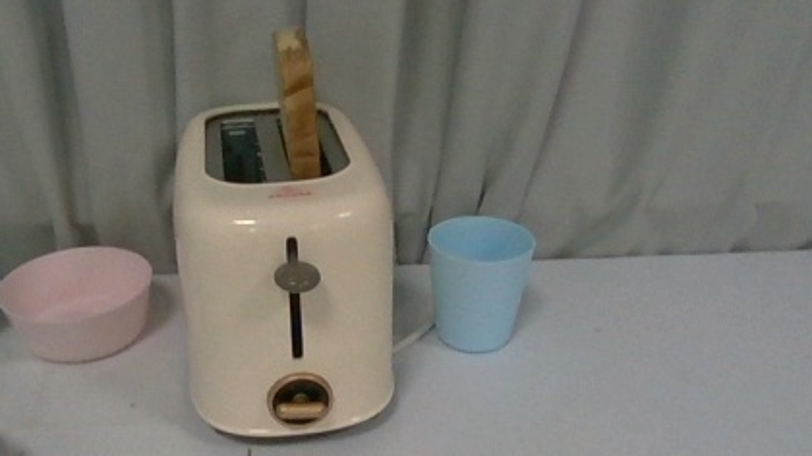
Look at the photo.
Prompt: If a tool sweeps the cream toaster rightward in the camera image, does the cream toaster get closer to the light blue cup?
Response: yes

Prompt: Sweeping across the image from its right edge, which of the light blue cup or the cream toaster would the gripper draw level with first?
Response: the light blue cup

